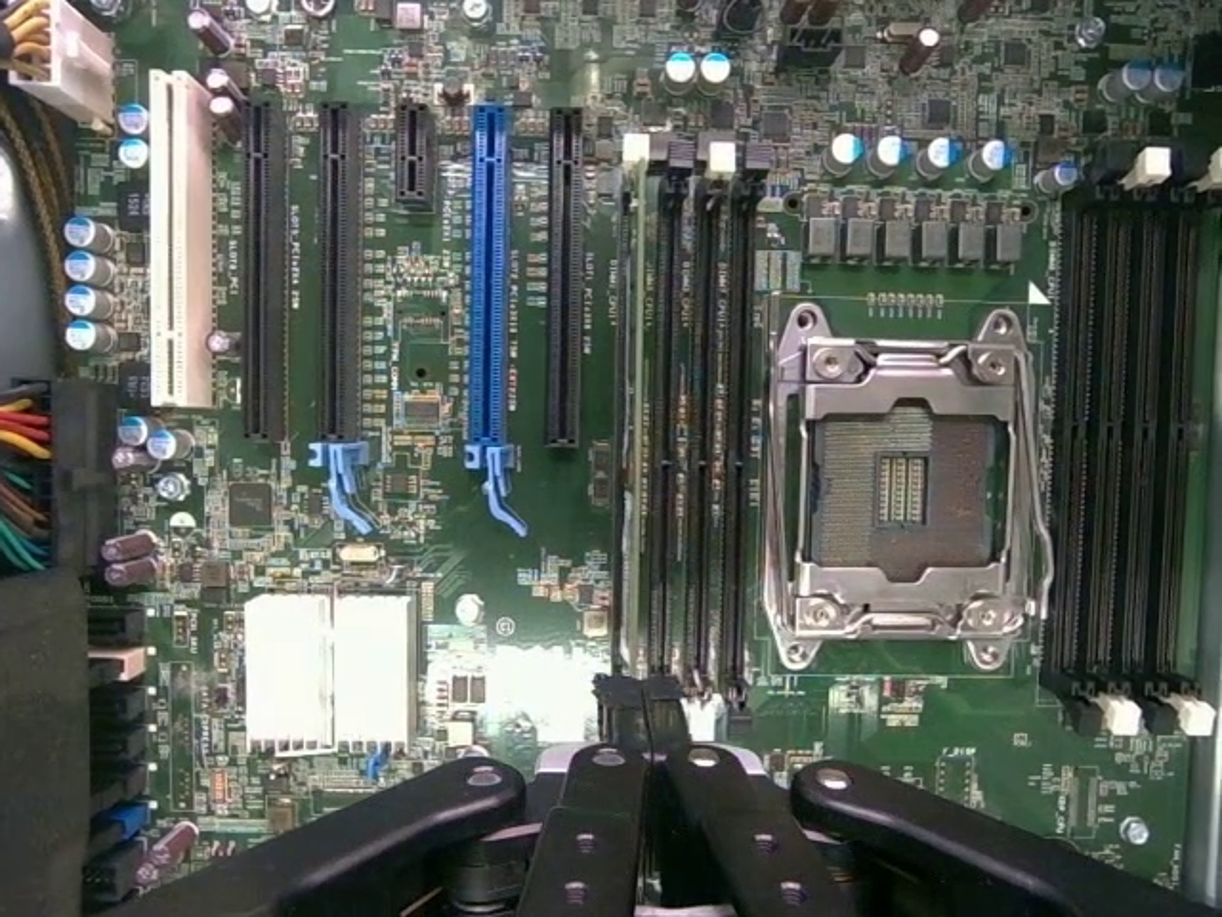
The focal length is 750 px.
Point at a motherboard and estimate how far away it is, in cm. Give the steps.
Location: (745, 352)
Opposite edges: (105, 445), (1207, 445)
Size in pixels = 1207 - 105 = 1102 px
Real size ≈ 31.0 cm
Depth = focal length * real size / size in pixels = 750 * 31.0 / 1102 = 21.1 cm
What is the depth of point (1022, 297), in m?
0.21
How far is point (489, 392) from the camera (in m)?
0.20
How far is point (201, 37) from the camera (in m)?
0.20
